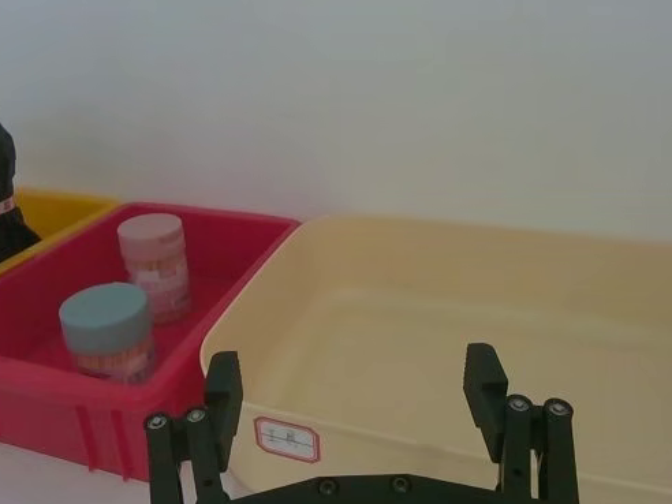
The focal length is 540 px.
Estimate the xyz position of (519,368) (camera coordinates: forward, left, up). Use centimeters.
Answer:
(39.1, -13.3, -8.4)

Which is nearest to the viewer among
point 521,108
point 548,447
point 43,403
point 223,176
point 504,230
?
point 548,447

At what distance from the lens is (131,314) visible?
0.306 m

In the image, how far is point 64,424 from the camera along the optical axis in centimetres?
29.4

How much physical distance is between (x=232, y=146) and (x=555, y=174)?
0.269m

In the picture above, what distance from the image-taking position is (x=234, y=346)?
12.81 inches

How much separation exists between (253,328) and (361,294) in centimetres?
14.1

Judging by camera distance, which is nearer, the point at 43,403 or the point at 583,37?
the point at 43,403

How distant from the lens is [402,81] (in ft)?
1.355

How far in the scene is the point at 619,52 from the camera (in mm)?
365

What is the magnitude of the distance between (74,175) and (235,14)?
0.238 m

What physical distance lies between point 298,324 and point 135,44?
0.276 metres

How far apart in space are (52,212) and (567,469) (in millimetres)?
522

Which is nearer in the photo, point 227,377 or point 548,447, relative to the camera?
point 548,447

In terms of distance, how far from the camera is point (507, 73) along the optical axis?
39.1 centimetres

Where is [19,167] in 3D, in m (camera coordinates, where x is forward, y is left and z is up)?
(0.541, 0.323, 0.087)

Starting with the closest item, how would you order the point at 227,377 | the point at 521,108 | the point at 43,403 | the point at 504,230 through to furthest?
1. the point at 227,377
2. the point at 43,403
3. the point at 521,108
4. the point at 504,230

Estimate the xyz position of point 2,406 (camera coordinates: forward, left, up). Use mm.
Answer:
(304, 191, -88)

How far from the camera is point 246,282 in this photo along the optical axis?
364 millimetres

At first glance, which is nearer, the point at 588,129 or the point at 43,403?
the point at 43,403

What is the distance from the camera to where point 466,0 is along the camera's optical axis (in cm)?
37.6

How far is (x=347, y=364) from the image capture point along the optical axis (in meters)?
0.398

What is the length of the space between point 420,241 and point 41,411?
0.977ft
